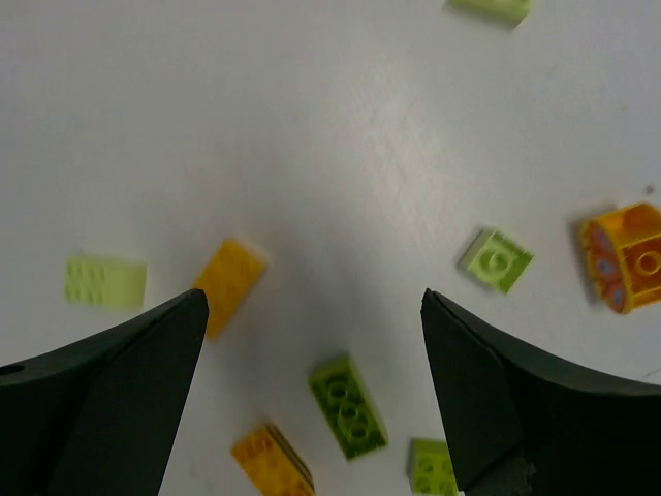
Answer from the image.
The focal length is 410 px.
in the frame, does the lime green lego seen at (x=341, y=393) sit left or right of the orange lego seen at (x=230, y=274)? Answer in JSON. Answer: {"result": "right"}
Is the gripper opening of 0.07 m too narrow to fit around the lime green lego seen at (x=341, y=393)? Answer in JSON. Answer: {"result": false}
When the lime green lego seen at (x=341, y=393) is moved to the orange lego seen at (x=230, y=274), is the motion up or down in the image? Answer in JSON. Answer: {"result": "up"}
